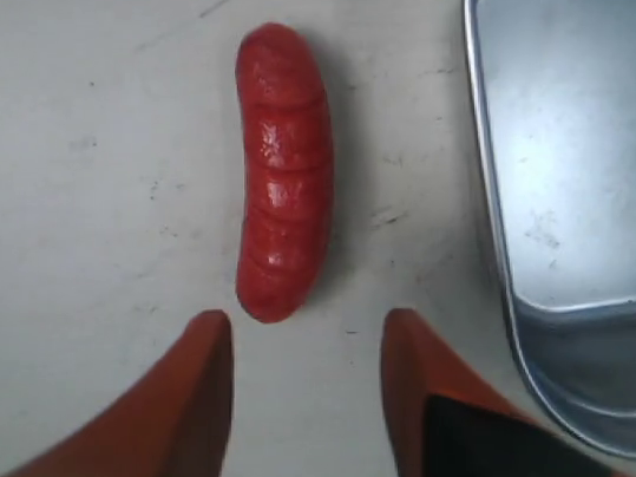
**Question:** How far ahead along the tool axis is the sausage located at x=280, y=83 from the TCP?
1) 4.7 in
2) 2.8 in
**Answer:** 2)

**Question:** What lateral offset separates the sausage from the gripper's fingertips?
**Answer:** Left 0.3 in.

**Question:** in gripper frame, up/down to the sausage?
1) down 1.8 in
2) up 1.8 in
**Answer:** 2)

